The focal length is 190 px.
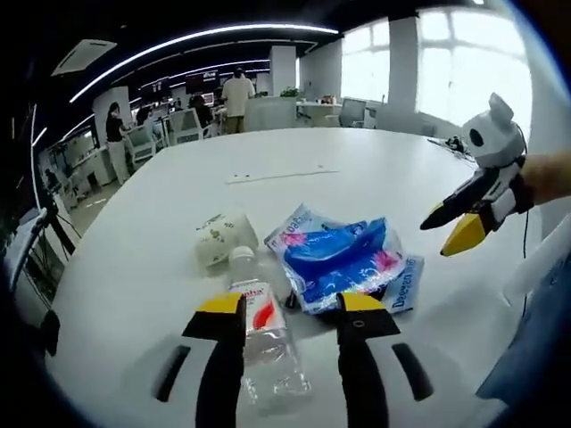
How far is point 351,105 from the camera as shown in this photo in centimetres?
260.8

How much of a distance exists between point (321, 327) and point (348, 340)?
0.424ft

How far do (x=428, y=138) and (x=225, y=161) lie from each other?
144.4cm

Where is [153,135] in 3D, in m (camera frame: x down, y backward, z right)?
(-1.177, -2.164, -2.126)

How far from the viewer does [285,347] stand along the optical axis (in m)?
0.124

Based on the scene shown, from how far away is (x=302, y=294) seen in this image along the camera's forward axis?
0.550 feet

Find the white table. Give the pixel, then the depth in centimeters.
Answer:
(134, 267), 22.6 centimeters

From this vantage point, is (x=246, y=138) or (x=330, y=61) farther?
(x=330, y=61)

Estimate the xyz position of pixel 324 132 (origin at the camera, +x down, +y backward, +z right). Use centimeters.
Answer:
(-40.8, -89.5, 16.9)

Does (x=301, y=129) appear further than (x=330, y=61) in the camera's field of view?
No

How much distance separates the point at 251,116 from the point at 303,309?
1644mm

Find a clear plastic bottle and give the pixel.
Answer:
(265, 343)

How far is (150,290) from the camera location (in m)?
0.199

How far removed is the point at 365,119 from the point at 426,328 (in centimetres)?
322.1

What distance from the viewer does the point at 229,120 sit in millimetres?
2388

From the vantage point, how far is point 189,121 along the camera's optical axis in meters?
2.079

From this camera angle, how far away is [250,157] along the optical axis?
0.598 m

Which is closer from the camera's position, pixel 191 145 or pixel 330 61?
pixel 191 145

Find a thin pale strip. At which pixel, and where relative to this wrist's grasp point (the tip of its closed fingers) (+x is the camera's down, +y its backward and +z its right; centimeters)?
(268, 177), offset (-13.6, -34.1, -5.3)

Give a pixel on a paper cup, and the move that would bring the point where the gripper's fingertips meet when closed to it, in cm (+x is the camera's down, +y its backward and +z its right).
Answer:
[219, 239], offset (-1.6, -9.6, -8.6)

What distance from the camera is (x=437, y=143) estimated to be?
99.7cm
